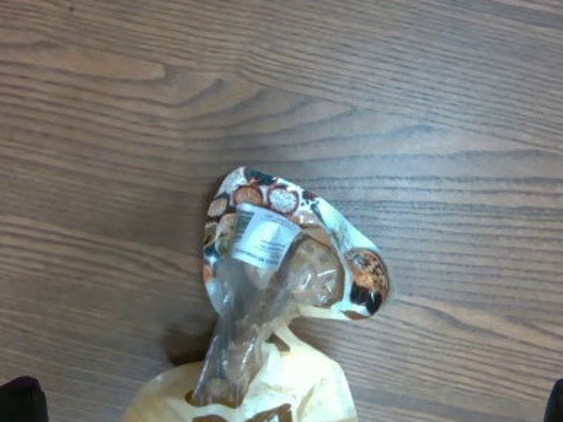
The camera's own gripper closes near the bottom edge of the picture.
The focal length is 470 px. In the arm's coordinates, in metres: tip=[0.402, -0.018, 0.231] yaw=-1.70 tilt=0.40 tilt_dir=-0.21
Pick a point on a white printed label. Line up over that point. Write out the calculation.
White printed label: pixel (264, 235)
Spot straight below the gripper: (276, 277)
Offset right in the picture ~ -0.007 m
Offset up in the picture ~ 0.025 m
Picture right, in the arm's axes = (cos(yaw), sin(yaw)) = (cos(-1.70), sin(-1.70)) = (-0.129, -0.992)
Picture up, in the arm's axes = (-sin(yaw), cos(yaw)) = (0.992, -0.129)
Move = offset right * picture right + offset up * picture up = -0.007 * (-0.129, -0.992) + 0.025 * (0.992, -0.129) = (0.026, 0.004) m
New position = tip + move = (0.402, -0.018) + (0.026, 0.004) = (0.428, -0.014) m
Length of the move = sqrt(0.026**2 + 0.004**2) = 0.026 m
Lined up already (within 0.02 m)? 0.026 >= 0.02, so no
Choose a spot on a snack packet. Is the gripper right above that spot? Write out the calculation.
Snack packet: pixel (238, 421)
Spot straight below the gripper: (276, 277)
Offset right in the picture ~ -0.023 m
Offset up in the picture ~ -0.090 m
Picture right, in the arm's axes = (cos(yaw), sin(yaw)) = (cos(-1.70), sin(-1.70)) = (-0.129, -0.992)
Picture up, in the arm's axes = (-sin(yaw), cos(yaw)) = (0.992, -0.129)
Move = offset right * picture right + offset up * picture up = -0.023 * (-0.129, -0.992) + (-0.090) * (0.992, -0.129) = (-0.086, 0.034) m
New position = tip + move = (0.402, -0.018) + (-0.086, 0.034) = (0.316, 0.016) m
Length of the move = sqrt((-0.086)**2 + 0.034**2) = 0.092 m
Lined up (within 0.02 m)? 0.092 >= 0.02, so no
